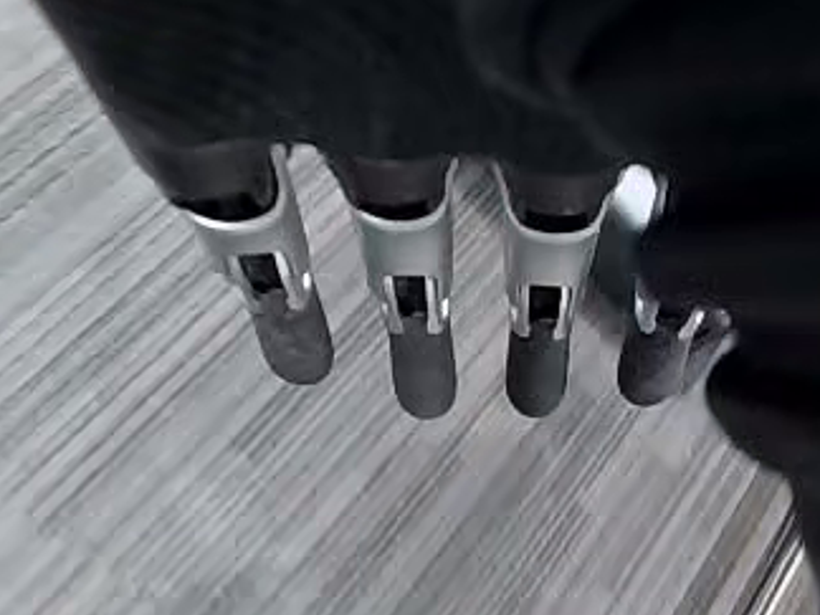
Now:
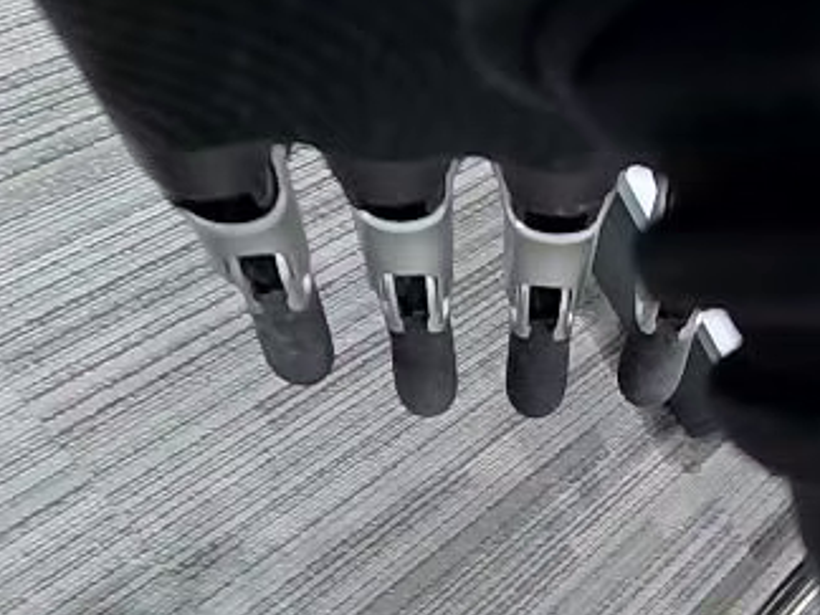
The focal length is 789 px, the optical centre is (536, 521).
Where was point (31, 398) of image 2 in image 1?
[9, 494]
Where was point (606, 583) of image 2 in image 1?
[626, 527]
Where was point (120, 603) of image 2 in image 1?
out of view
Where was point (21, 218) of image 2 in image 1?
out of view
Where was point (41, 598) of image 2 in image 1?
out of view
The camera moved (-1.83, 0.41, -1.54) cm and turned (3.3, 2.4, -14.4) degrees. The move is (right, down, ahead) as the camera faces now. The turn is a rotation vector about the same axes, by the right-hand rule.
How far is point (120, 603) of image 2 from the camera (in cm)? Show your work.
Match in image 1: out of view, so can't triangulate
Depth ≈ 48.7 cm
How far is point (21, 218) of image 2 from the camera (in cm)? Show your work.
Match in image 1: out of view, so can't triangulate
Depth ≈ 48.7 cm
